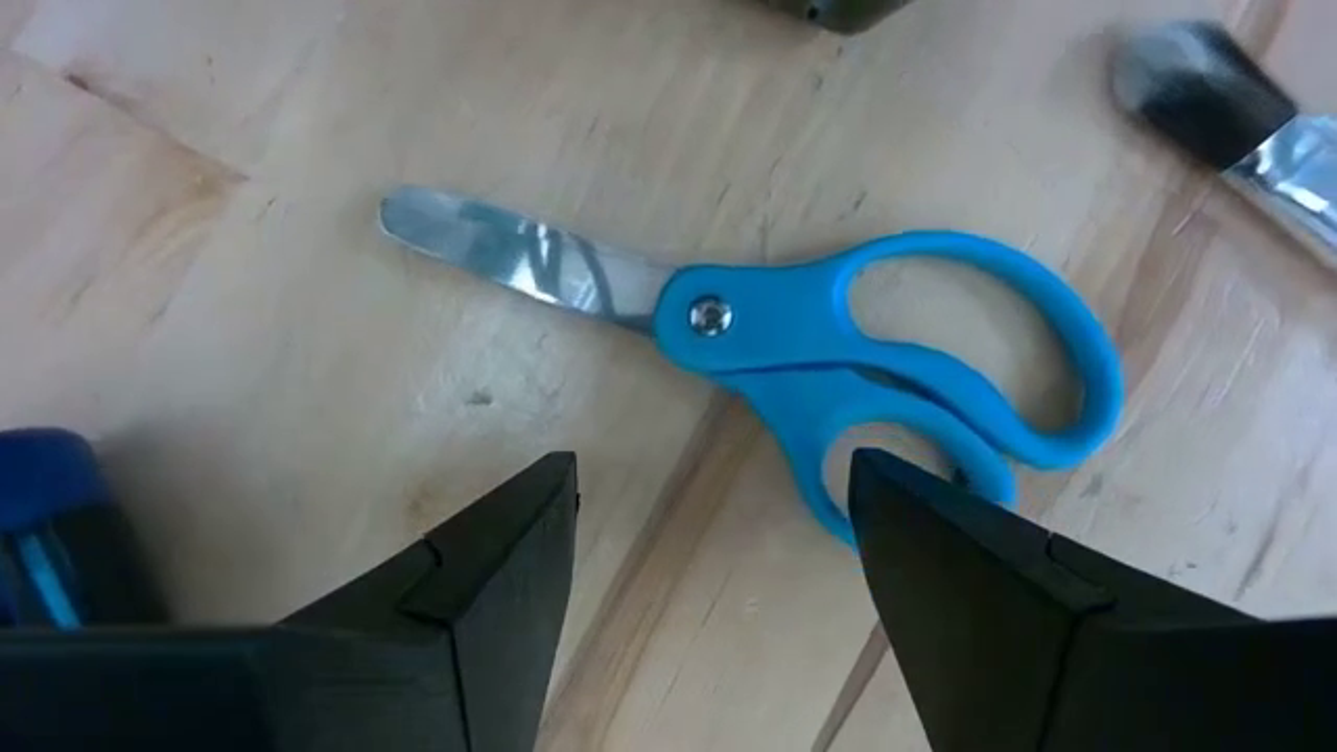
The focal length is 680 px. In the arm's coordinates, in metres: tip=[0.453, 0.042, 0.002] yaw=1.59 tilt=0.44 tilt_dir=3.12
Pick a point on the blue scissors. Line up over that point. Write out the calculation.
Blue scissors: at (748, 324)
Going straight down, the gripper lands at: (727, 486)
Offset right in the image ≈ 0.002 m
Offset up in the image ≈ 0.026 m
Image right, in the arm's axes = (cos(yaw), sin(yaw)) = (cos(1.59), sin(1.59)) = (-0.019, 1.000)
Image up, in the arm's axes = (-sin(yaw), cos(yaw)) = (-1.000, -0.019)
Move = offset right × image right + offset up × image up = 0.002 × (-0.019, 1.000) + 0.026 × (-1.000, -0.019) = (-0.026, 0.002) m
New position = tip + move = (0.453, 0.042) + (-0.026, 0.002) = (0.427, 0.044) m
Distance to move = √((-0.026)² + 0.002²) = 0.026 m
Already lined up (within 0.02 m)? 0.026 ≥ 0.02, so no
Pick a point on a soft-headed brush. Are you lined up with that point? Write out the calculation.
Soft-headed brush: at (1195, 86)
Going straight down, the gripper lands at: (727, 486)
Offset right in the image ≈ 0.079 m
Offset up in the image ≈ 0.067 m
Image right, in the arm's axes = (cos(yaw), sin(yaw)) = (cos(1.59), sin(1.59)) = (-0.019, 1.000)
Image up, in the arm's axes = (-sin(yaw), cos(yaw)) = (-1.000, -0.019)
Move = offset right × image right + offset up × image up = 0.079 × (-0.019, 1.000) + 0.067 × (-1.000, -0.019) = (-0.069, 0.078) m
New position = tip + move = (0.453, 0.042) + (-0.069, 0.078) = (0.384, 0.120) m
Distance to move = √((-0.069)² + 0.078²) = 0.104 m
Lined up (within 0.02 m)? 0.104 ≥ 0.02, so no
